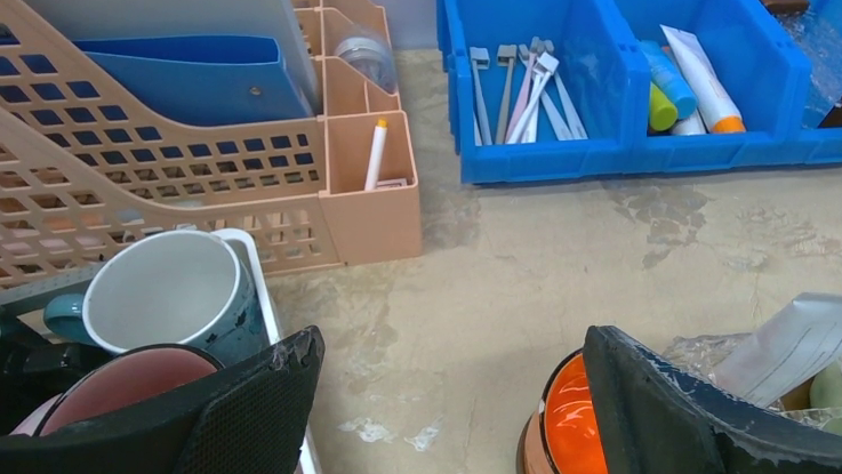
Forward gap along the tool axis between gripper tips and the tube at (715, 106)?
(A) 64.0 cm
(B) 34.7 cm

B

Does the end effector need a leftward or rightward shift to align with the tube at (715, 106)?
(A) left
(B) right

B

